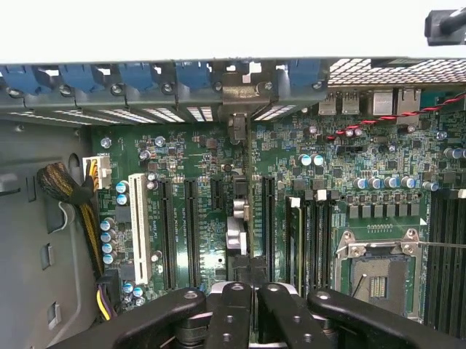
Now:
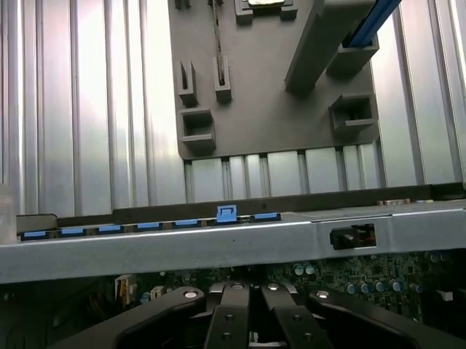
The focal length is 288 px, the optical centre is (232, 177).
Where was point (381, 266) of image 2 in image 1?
[396, 162]
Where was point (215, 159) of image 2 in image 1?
hidden
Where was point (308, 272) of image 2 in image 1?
[316, 162]
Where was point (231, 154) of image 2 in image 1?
hidden
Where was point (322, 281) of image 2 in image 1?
[330, 175]
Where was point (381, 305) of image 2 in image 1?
[389, 204]
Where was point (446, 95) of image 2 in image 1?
out of view
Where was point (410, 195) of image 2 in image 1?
hidden
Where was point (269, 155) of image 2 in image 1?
hidden
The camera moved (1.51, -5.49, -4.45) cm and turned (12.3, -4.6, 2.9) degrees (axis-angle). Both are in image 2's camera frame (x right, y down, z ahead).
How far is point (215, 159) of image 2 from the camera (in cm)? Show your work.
Same point in image 1: hidden, so can't triangulate
Depth ≈ 30.7 cm
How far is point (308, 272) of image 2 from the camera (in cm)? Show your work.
Same point in image 1: (316, 162)
Lens distortion: small
Without the rotation = (316, 162) rotated by (-12.3, 4.6, -2.9) degrees = (344, 220)
Disparity in y = 220 − 272 = -52 px
Pixels from centre = 220 − 177 = 43 px
Depth = (focal length × move down − pixels from centre × move ahead) / disparity = (288 × (-5.49) − 43 × (-4.45)) / (-52) = (-1581.12 − (-191.35)) / (-52) = -1389.77 / (-52) = 26.7 cm
